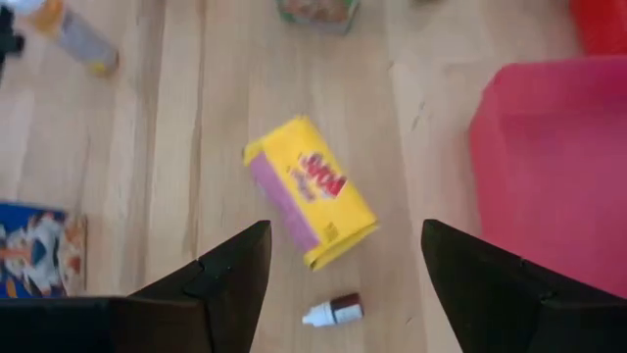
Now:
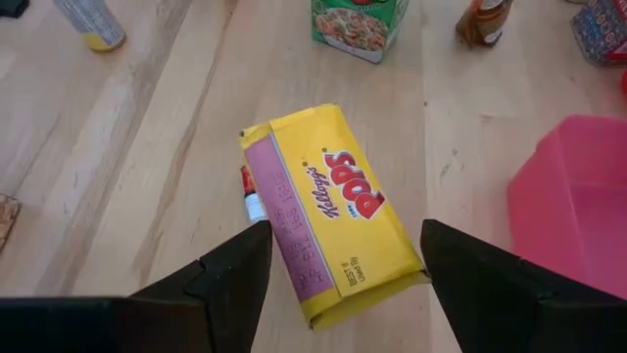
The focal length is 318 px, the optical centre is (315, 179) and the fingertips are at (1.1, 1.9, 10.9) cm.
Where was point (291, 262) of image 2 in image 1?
[292, 233]
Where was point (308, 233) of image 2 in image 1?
[299, 215]
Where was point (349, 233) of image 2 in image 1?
[324, 209]
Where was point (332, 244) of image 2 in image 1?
[315, 218]
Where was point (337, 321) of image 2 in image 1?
[327, 263]
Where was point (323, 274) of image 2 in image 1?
[313, 237]
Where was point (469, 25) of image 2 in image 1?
out of view
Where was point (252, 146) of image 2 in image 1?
[252, 161]
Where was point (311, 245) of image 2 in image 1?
[302, 222]
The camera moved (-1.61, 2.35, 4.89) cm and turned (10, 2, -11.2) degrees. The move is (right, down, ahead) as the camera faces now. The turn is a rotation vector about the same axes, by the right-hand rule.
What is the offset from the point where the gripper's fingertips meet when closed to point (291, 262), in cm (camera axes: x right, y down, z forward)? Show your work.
Same point in image 1: (292, 233)
Lens distortion: small
Without the rotation = (292, 233) rotated by (-10, -2, 11.2) degrees = (263, 285)
Shift in x = 263 - 291 = -28 px
Pixels from centre = 263 - 315 = -52 px
Depth = (focal length * move right - pixels from centre * move ahead) / shift = (318 * (-1.61) - (-52) * 4.89) / (-28) = (-511.98 - (-254.28)) / (-28) = -257.7 / (-28) = 9.2 cm
Right of the camera = (x - centre x) * depth / focal length = (291 - 315) * 9.2 / 318 = -0.7 cm
Down from the camera = (y - centre y) * depth / focal length = (262 - 179) * 9.2 / 318 = 2.4 cm
From the fingertips = (right, down, depth) - fingertips = (-0.7, 2.4, 9.2) - (1.1, 1.9, 10.9) = (-1.8, 0.5, -1.7) cm
Would closing now pinch that exact spot? yes
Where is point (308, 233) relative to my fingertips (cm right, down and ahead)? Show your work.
Same point in image 1: (299, 215)
Lens distortion: small
Without the rotation = (299, 215) rotated by (-10, -2, 11.2) degrees = (275, 268)
Shift in y = 268 - 233 = 35 px
Pixels from centre = 268 - 179 = 89 px
Depth = (focal length * move down - pixels from centre * move ahead) / shift = (318 * 2.35 - 89 * 4.89) / 35 = (747.3 - 435.21) / 35 = 312.09 / 35 = 8.9 cm
Right of the camera = (x - centre x) * depth / focal length = (308 - 315) * 8.9 / 318 = -0.2 cm
Down from the camera = (y - centre y) * depth / focal length = (233 - 179) * 8.9 / 318 = 1.5 cm
From the fingertips = (right, down, depth) - fingertips = (-0.2, 1.5, 8.9) - (1.1, 1.9, 10.9) = (-1.3, -0.4, -2.0) cm
Would closing now pinch that exact spot? maybe
